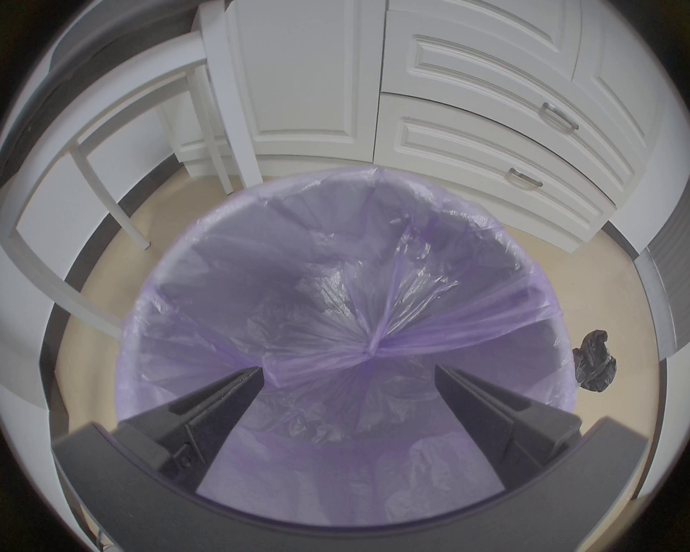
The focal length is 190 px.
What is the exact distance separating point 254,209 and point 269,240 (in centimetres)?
2.5

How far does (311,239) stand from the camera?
0.141m

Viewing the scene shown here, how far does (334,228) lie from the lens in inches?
5.45

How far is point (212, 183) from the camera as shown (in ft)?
1.862

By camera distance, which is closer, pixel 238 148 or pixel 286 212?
pixel 286 212

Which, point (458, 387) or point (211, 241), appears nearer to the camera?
point (458, 387)

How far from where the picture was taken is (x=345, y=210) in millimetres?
130

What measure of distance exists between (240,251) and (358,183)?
9.2cm

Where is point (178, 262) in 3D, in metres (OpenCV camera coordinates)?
(-0.094, -0.008, 0.083)

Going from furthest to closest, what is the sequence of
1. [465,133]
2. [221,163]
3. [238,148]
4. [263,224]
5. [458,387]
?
[221,163] → [465,133] → [238,148] → [263,224] → [458,387]

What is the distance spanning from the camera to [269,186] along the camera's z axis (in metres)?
0.112

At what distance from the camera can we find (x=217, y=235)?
0.324 feet

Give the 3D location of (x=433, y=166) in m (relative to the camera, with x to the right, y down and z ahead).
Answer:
(0.223, -0.276, 0.400)

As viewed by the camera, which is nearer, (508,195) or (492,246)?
(492,246)

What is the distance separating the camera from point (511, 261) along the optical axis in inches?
3.61

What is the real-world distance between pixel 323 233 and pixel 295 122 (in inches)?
17.81

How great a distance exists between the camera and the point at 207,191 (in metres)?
0.539

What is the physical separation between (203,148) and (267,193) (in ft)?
2.312

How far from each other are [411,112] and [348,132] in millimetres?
157

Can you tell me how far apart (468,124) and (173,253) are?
525 millimetres

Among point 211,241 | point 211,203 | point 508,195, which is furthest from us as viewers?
point 211,203

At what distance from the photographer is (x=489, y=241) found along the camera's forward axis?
10.0 centimetres

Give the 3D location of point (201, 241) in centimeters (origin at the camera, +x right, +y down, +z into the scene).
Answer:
(-8.5, -2.1, 9.2)
